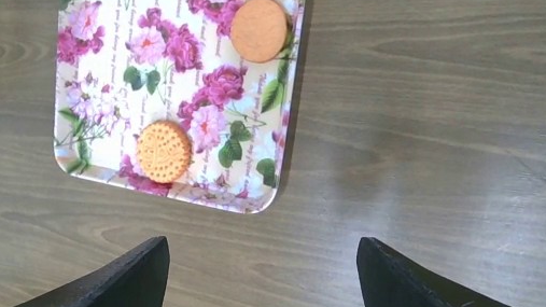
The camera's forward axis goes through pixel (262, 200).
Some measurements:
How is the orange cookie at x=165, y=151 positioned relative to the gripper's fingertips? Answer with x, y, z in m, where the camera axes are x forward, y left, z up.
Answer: 0.179, 0.074, 0.055
